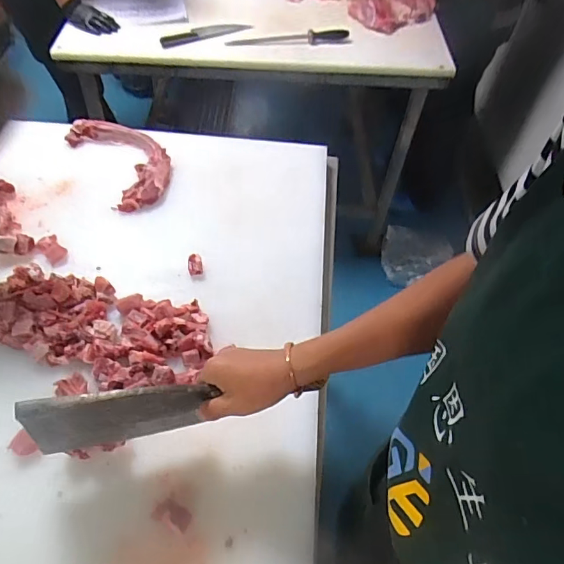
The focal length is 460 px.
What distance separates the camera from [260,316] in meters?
0.761

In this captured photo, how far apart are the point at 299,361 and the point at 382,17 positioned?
1.257 metres

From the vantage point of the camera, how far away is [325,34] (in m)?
1.386

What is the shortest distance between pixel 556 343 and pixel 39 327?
65.9 centimetres

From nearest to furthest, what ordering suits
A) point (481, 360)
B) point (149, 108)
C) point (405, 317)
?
1. point (481, 360)
2. point (405, 317)
3. point (149, 108)

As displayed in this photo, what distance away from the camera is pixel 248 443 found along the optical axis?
22.60 inches

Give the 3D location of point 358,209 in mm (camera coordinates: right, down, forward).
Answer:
(291, -267, 1919)

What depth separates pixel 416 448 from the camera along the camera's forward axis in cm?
30.8

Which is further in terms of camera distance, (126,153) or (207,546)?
(126,153)

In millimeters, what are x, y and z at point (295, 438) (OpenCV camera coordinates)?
(16, 204, 572)

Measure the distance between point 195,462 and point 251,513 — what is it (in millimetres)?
96

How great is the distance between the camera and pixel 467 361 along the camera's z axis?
0.284m

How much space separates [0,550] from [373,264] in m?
1.579

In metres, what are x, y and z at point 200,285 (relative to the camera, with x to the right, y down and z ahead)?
(-0.138, 0.012, 0.770)

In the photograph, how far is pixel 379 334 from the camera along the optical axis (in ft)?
1.577

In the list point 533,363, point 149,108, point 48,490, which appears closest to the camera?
point 533,363

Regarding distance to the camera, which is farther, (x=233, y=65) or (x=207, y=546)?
(x=233, y=65)

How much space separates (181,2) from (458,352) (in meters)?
1.526

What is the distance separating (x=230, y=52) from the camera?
4.512 ft

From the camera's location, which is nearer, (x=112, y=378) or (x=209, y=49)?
(x=112, y=378)

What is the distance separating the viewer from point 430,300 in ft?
1.542

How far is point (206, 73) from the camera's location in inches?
54.95

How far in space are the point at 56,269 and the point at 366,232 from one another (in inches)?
52.80
